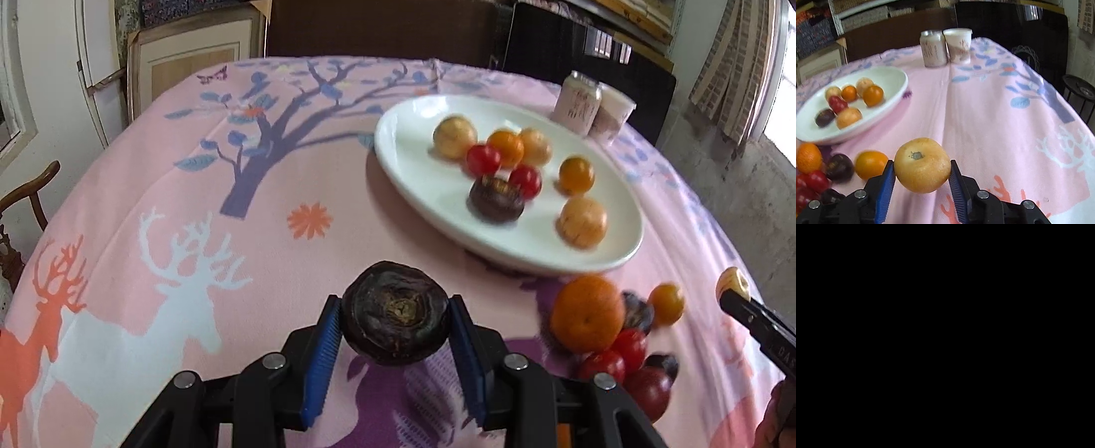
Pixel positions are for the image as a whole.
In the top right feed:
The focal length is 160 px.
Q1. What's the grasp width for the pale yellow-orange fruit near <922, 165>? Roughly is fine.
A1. about 0.04m

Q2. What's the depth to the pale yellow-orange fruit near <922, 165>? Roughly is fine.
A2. about 0.10m

